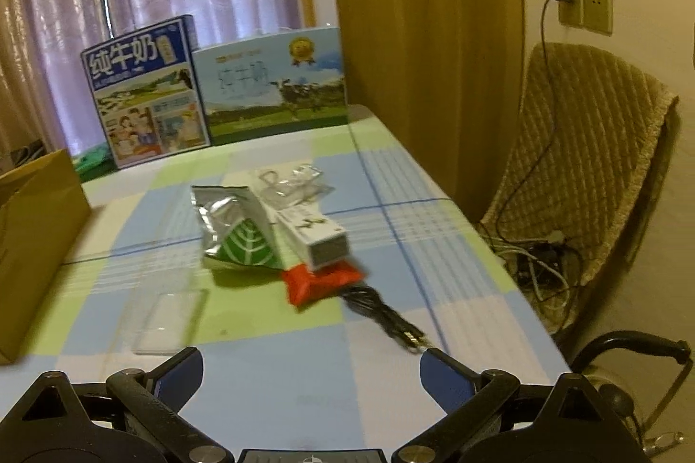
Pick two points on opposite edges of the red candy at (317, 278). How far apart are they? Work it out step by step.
True size ~ 6.4 cm
Edges: (287, 289), (353, 266)
Apparent size = sqrt((353 - 287)**2 + (289 - 266)**2) = 70 px
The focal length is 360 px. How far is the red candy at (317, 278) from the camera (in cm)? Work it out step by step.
Distance from the camera = focal length * true size / apparent size = 360 * 6.4 / 70 = 32.9 cm
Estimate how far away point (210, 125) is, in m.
0.639
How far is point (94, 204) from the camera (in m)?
0.559
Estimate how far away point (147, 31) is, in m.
0.498
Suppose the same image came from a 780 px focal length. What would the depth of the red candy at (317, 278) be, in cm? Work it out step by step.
Distance from the camera = focal length * true size / apparent size = 780 * 6.4 / 70 = 71.3 cm
